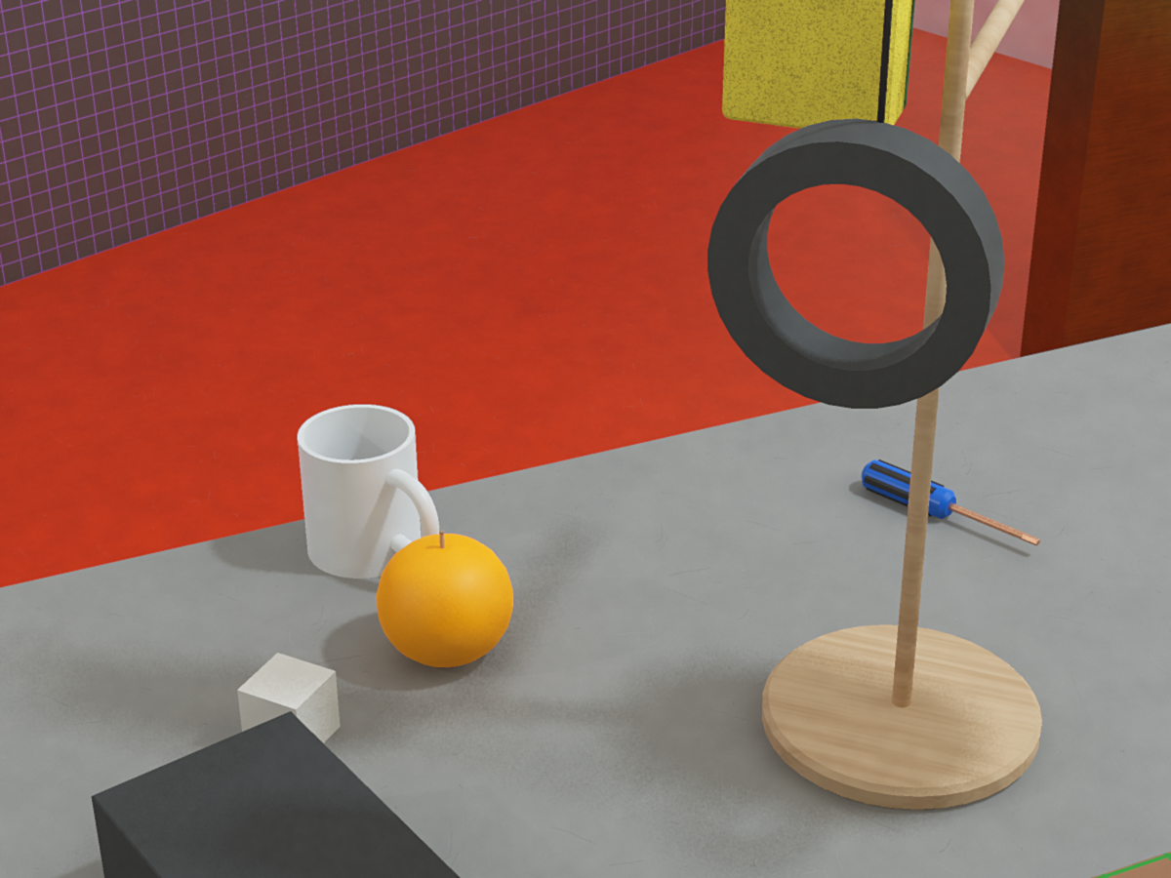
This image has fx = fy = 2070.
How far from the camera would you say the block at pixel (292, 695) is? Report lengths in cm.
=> About 104.4 cm.
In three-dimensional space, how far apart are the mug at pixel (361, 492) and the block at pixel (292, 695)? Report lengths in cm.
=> About 16.1 cm.
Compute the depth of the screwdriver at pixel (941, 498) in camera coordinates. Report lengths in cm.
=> About 123.7 cm.
